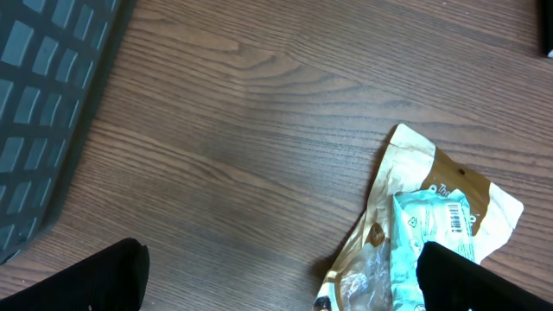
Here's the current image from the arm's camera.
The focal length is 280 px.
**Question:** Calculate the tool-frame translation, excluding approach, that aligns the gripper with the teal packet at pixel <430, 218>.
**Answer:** 131mm right, 80mm down

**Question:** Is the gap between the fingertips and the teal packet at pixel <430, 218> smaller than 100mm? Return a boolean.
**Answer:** False

